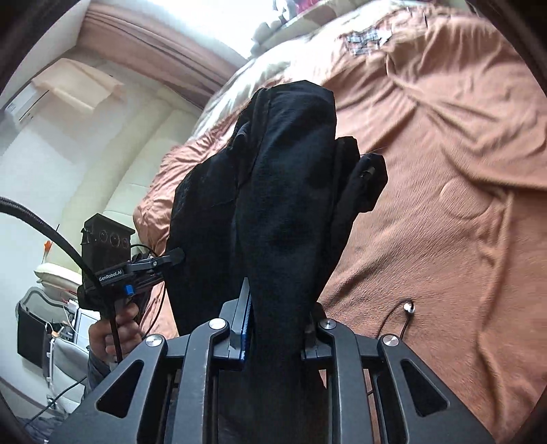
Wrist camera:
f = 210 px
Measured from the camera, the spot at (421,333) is 9.2 cm away.
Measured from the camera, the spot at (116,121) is 102.3 cm away.
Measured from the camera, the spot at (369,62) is 22.3 cm away.
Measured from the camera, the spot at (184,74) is 101.9 cm away.
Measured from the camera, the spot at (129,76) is 97.3 cm away.
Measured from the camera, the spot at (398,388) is 4.2 cm away.
